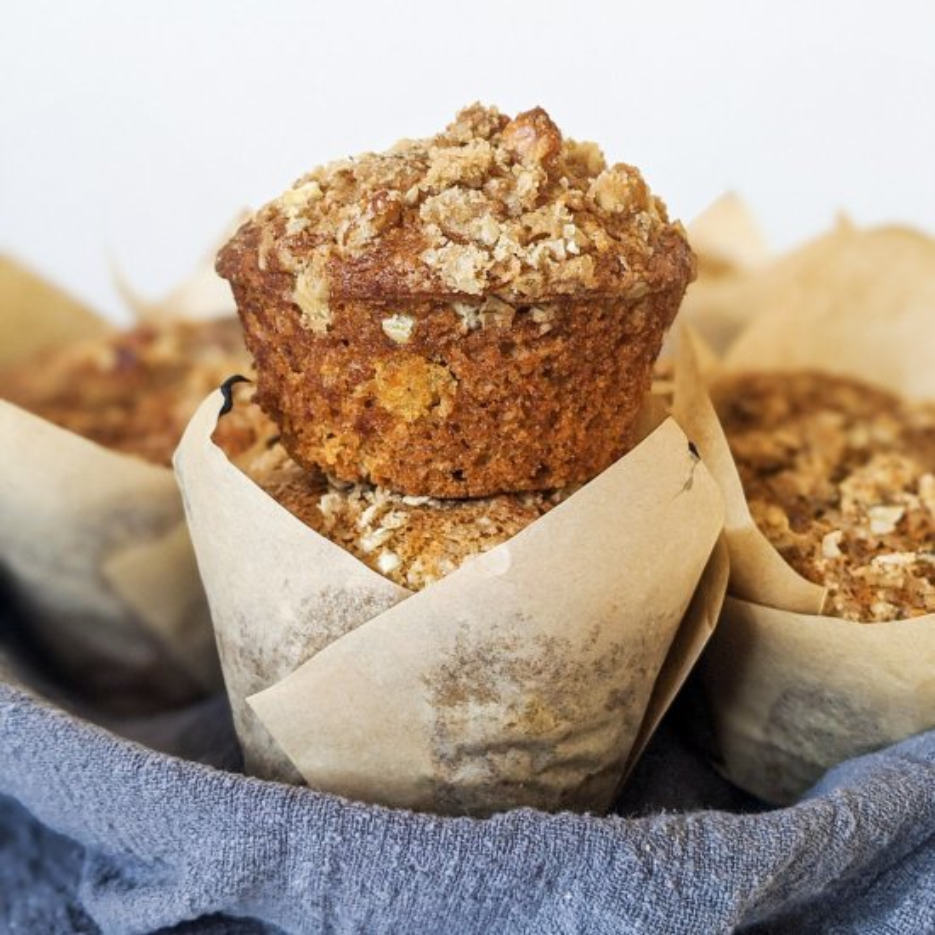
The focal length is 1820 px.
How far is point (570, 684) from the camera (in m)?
0.283
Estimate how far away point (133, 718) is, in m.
0.361
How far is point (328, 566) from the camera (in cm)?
28.0
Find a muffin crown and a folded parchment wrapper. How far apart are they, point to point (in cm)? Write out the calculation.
Muffin crown: at (466, 223), depth ≈ 26.8 cm
Folded parchment wrapper: at (466, 638), depth ≈ 27.5 cm
Offset in the image plane ≈ 6.2 cm
Depth offset = 27.5 - 26.8 = 0.7 cm
Straight-line distance = √(offset in the image plane² + depth offset²) = √(6.2² + 0.7²) = 6.2 cm
